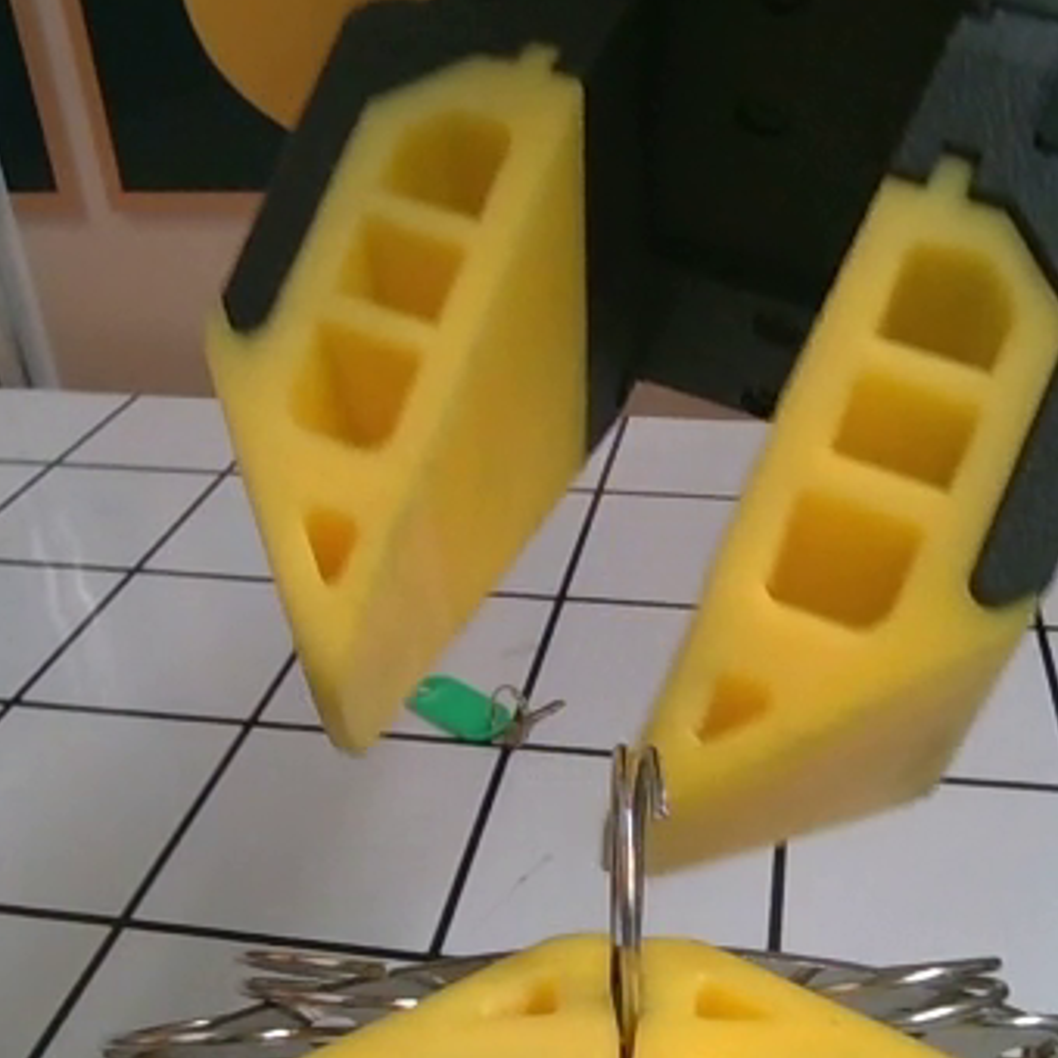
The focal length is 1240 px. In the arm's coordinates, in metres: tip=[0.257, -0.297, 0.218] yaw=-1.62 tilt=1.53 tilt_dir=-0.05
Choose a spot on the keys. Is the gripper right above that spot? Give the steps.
Keys: pixel (455, 704)
Spot straight below the gripper: (628, 1002)
Error right in the image ≈ -0.070 m
Error up in the image ≈ 0.316 m
Image right, in the arm's axes = (cos(yaw), sin(yaw)) = (cos(-1.62), sin(-1.62)) = (-0.049, -0.999)
Image up, in the arm's axes = (-sin(yaw), cos(yaw)) = (0.999, -0.049)
Move = error right · image right + error up · image up = -0.070 · (-0.049, -0.999) + 0.316 · (0.999, -0.049) = (0.319, 0.054) m
Target = tip + move = (0.257, -0.297) + (0.319, 0.054) = (0.576, -0.243) m
Length of the move = √(0.319² + 0.054²) = 0.324 m
Lined up (within 0.02 m)? 0.324 ≥ 0.02, so no
